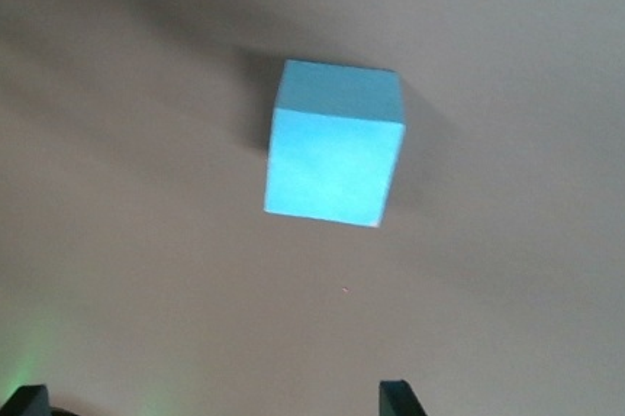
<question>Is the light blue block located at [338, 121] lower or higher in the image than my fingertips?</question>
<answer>Higher</answer>
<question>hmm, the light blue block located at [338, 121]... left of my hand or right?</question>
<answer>Right</answer>
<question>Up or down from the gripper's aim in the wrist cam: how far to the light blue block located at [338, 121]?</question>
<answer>Up 7.8 centimetres</answer>
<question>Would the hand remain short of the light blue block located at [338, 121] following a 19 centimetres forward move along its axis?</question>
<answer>No</answer>
